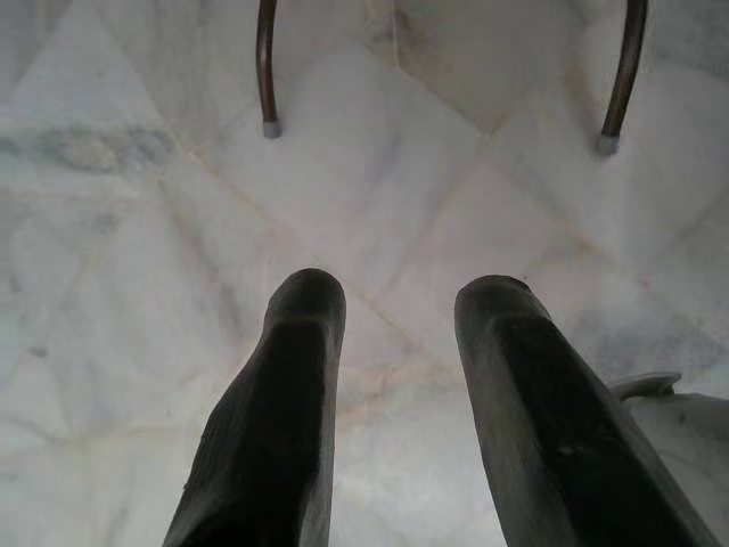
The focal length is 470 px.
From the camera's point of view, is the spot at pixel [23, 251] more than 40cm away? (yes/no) Yes.
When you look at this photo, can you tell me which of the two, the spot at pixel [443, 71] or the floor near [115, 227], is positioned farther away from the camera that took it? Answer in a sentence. Between the spot at pixel [443, 71] and the floor near [115, 227], the one lying at greater depth is the floor near [115, 227].
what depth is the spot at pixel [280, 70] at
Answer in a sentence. The camera sees the spot at pixel [280, 70] at a depth of 68.5cm.
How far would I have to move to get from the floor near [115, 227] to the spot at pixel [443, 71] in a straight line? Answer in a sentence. Measured point to point, the floor near [115, 227] and the spot at pixel [443, 71] are 55.5cm apart.
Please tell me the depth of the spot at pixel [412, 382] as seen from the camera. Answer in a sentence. From where the picture was taken, the spot at pixel [412, 382] is about 63.5cm away.
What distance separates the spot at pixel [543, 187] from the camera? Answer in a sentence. In camera coordinates, the spot at pixel [543, 187] has a depth of 60.2cm.
